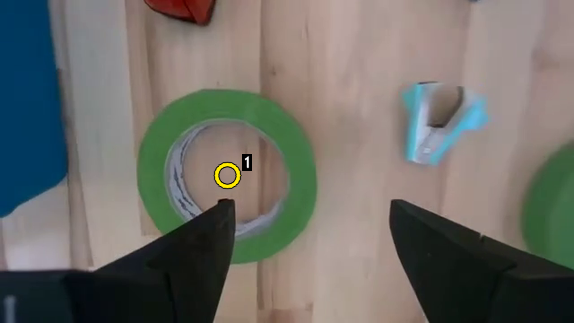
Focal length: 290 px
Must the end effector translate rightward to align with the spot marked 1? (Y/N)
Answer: N
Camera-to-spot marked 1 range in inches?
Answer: 8.4
